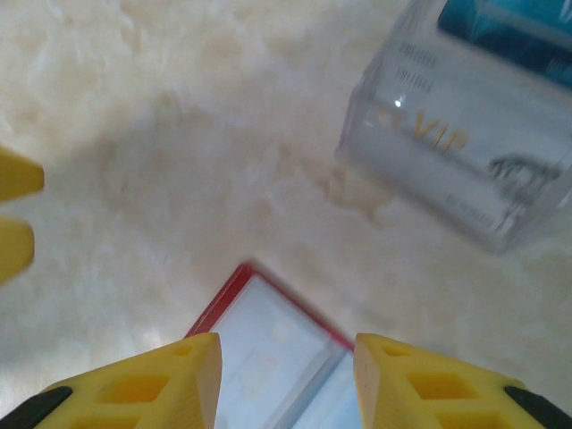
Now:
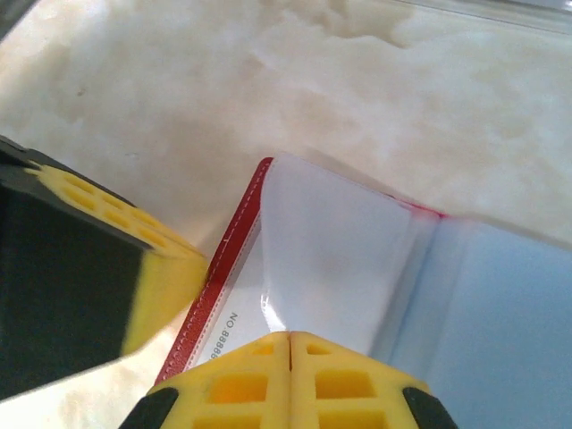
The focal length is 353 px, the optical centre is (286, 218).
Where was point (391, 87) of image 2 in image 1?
[364, 258]
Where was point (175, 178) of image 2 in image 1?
[192, 287]
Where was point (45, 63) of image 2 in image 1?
[95, 151]
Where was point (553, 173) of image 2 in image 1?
[458, 358]
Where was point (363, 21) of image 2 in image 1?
[354, 195]
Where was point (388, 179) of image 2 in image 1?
[348, 331]
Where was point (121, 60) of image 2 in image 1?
[160, 168]
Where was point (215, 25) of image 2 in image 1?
[241, 161]
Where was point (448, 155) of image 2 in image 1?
[392, 325]
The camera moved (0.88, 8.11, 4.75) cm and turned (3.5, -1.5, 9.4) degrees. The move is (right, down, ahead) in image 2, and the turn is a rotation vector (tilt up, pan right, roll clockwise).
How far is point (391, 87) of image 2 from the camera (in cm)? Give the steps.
In image 1: (364, 258)
Lens distortion: small
Corrected for the turn = (364, 258) rotated by (-3.5, 1.5, -9.4) degrees = (382, 266)
Parallax in y = 266 − 87 = 179 px
Pixels from centre = 266 − 218 = 48 px
Depth = (focal length × move down − pixels from centre × move ahead) / parallax = (353 × 8.11 − 48 × 4.75) / 179 = (2862.83 − 228) / 179 = 2634.83 / 179 = 14.7 cm
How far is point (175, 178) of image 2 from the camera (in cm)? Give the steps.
In image 1: (192, 287)
Lens distortion: small
Corrected for the turn = (192, 287) rotated by (-3.5, 1.5, -9.4) degrees = (215, 323)
Parallax in y = 323 − 178 = 145 px
Pixels from centre = 323 − 218 = 105 px
Depth = (focal length × move down − pixels from centre × move ahead) / parallax = (353 × 8.11 − 105 × 4.75) / 145 = (2862.83 − 498.75) / 145 = 2364.08 / 145 = 16.3 cm
